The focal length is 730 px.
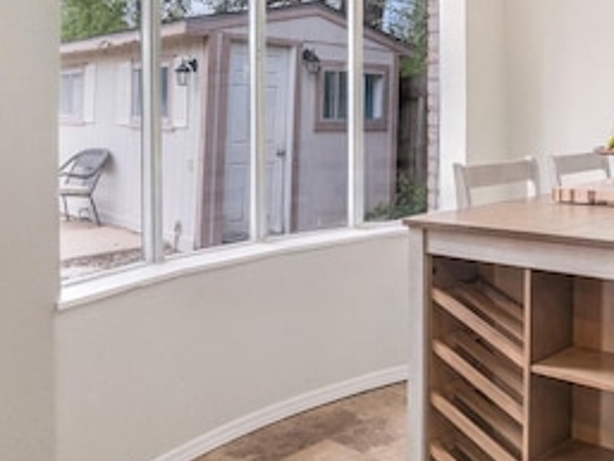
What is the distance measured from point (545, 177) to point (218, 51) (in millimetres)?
1599

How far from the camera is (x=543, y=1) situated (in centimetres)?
335

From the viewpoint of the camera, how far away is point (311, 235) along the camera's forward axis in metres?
3.35

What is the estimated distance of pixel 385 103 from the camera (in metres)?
3.51

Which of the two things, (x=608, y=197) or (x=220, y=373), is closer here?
(x=608, y=197)

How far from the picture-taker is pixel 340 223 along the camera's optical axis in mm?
3484

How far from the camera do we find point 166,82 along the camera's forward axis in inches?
114

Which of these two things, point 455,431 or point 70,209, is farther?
point 70,209

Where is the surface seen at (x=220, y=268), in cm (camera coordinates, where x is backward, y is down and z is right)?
(-290, 12, -29)

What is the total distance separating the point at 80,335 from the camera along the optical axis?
8.23 ft

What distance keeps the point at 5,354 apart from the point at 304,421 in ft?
3.88

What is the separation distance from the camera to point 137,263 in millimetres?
2893

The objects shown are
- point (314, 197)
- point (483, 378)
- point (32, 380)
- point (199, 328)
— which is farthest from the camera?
point (314, 197)

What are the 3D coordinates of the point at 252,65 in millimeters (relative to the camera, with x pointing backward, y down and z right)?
(-3088, -686, -212)

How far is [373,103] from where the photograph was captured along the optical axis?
349 centimetres

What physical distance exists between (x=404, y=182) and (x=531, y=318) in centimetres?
190

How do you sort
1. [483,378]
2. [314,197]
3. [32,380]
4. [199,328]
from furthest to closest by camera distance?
[314,197]
[199,328]
[32,380]
[483,378]

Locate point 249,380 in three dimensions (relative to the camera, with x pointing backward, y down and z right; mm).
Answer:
(-3046, 556, -184)

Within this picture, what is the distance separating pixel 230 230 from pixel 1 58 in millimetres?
1156

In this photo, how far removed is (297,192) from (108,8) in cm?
109

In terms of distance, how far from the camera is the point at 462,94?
347cm

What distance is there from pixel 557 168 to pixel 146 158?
149cm

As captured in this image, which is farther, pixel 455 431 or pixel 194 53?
pixel 194 53
